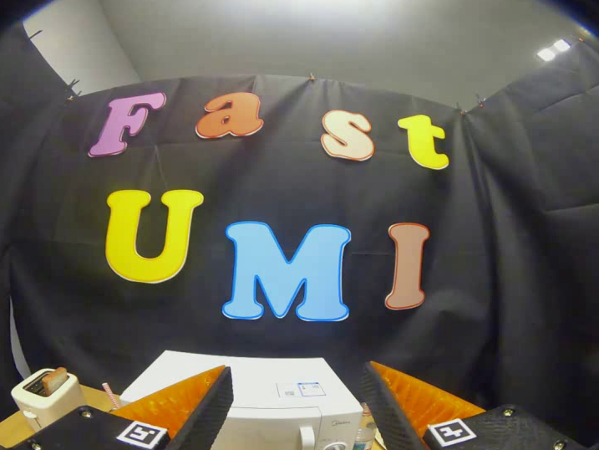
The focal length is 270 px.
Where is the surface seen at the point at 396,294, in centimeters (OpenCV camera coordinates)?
(27.6, 22.0, 71.6)

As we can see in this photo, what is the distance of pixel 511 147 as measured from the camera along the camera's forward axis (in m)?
0.722

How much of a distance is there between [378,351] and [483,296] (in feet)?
1.313

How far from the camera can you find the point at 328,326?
0.669m

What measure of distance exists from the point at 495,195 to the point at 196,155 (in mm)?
997

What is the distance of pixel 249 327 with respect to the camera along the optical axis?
2.126 feet

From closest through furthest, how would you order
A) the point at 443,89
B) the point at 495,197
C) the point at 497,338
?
the point at 497,338
the point at 495,197
the point at 443,89

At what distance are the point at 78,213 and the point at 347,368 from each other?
0.968 m

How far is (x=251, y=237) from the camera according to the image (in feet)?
2.310

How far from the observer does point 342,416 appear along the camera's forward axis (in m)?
0.313

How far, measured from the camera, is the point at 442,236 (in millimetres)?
782

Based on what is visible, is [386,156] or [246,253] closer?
[246,253]

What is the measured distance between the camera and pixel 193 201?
0.719 meters

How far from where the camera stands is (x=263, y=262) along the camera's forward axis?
69.0 centimetres

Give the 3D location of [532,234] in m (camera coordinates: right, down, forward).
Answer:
(0.723, 0.000, 0.623)

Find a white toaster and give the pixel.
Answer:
[51,402]

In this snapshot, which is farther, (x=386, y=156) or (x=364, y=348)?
(x=386, y=156)

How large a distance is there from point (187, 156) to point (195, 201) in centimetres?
18.0

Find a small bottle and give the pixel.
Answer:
(364,442)

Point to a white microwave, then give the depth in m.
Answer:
(266, 421), 0.303 m
